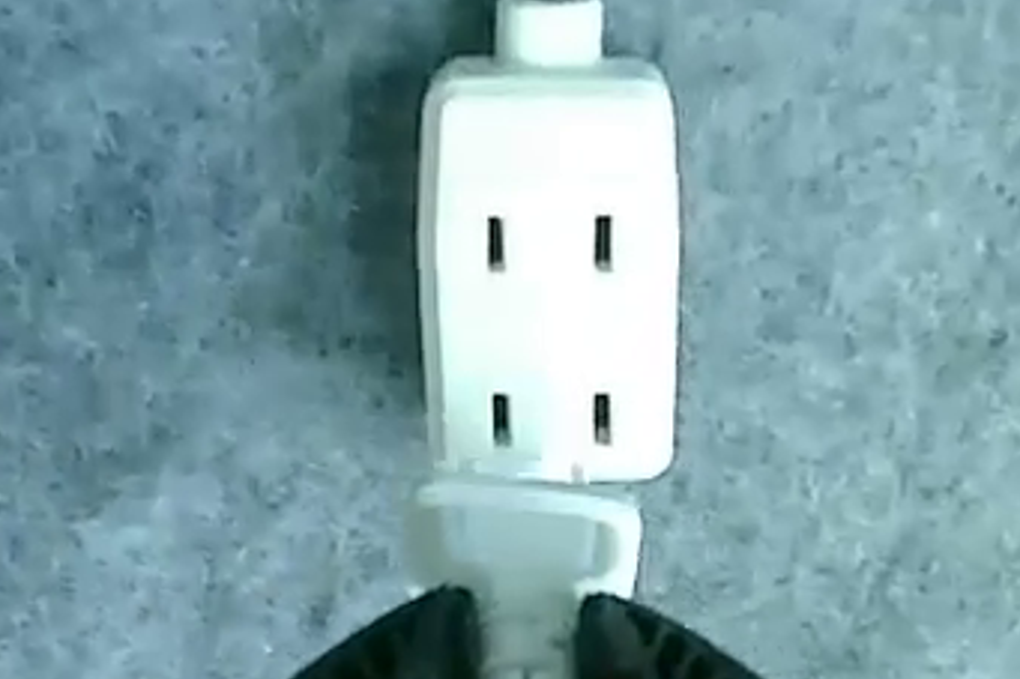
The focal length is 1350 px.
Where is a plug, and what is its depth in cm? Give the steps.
Position in the image: (545, 192)
Opposite edges: (420, 237), (677, 237)
Size in pixels = 677 - 420 = 257 px
Actual size ~ 2.8 cm
Distance from the camera = focal length * actual size / size in pixels = 1350 * 2.8 / 257 = 14.7 cm
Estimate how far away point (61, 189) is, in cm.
16.3
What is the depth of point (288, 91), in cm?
16.0
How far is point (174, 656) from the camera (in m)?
0.19
